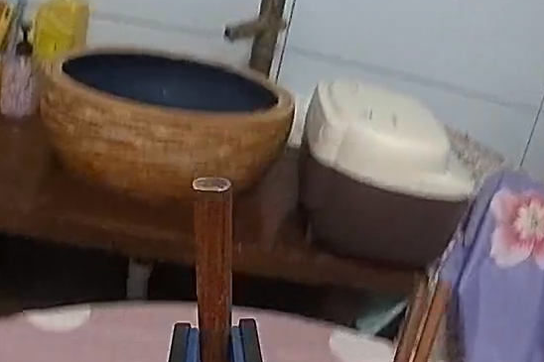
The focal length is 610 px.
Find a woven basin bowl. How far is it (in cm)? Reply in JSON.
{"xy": [133, 121], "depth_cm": 75.2}
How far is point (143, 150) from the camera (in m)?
0.766
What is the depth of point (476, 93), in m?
1.193
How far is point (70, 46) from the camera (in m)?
1.071
